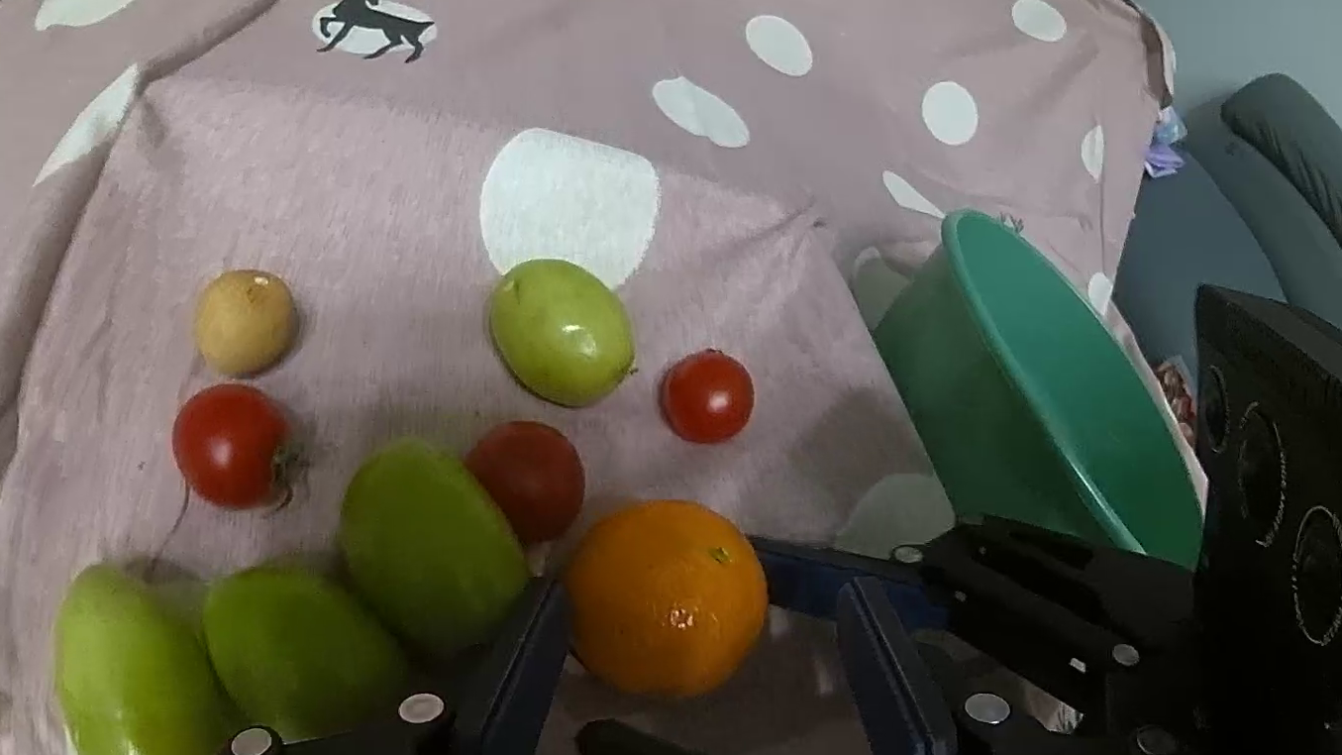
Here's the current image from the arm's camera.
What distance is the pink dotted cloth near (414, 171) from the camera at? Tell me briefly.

Depth: 17 cm.

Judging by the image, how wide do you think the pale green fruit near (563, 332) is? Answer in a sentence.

It's about 4 cm across.

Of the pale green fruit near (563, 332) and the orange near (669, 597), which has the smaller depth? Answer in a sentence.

The orange is the nearer one.

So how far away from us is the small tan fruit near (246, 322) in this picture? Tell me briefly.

About 11 cm.

